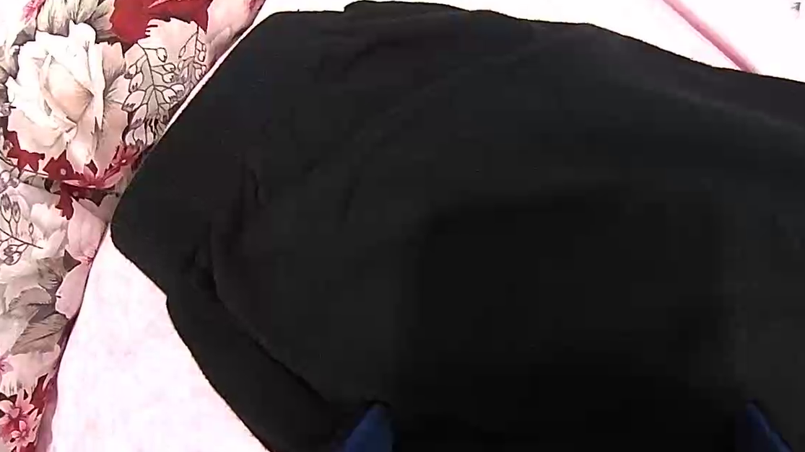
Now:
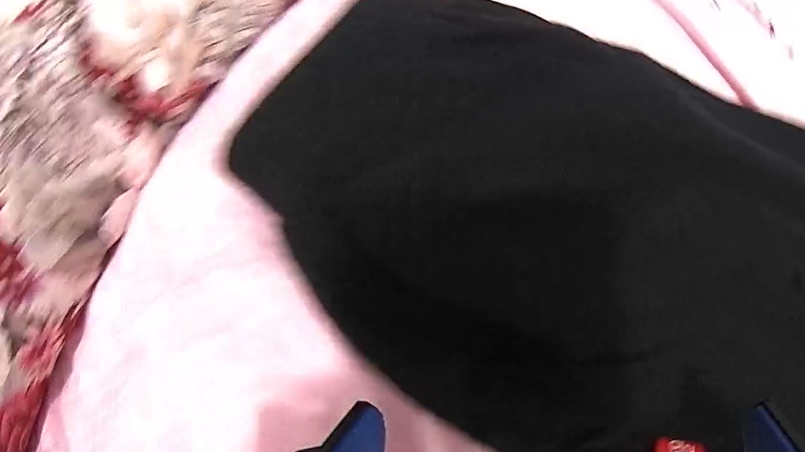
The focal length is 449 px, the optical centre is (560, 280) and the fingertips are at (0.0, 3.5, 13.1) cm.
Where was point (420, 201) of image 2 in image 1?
[310, 246]
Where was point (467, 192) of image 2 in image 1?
[365, 225]
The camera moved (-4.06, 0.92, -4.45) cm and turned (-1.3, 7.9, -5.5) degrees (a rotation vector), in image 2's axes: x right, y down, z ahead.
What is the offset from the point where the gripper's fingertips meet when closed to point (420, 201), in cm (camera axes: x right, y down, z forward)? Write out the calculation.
Match in image 1: (310, 246)
Lens distortion: too large to triangulate
Estimated depth ≈ 15.1 cm
Right of the camera ≈ -4.9 cm
Down from the camera ≈ -2.8 cm
Offset = (right, down, depth) − fingertips = (-4.9, -2.8, 15.1) − (0.0, 3.5, 13.1) = (-4.9, -6.3, 2.0) cm
If I closed now, would that point be between the fingertips? no
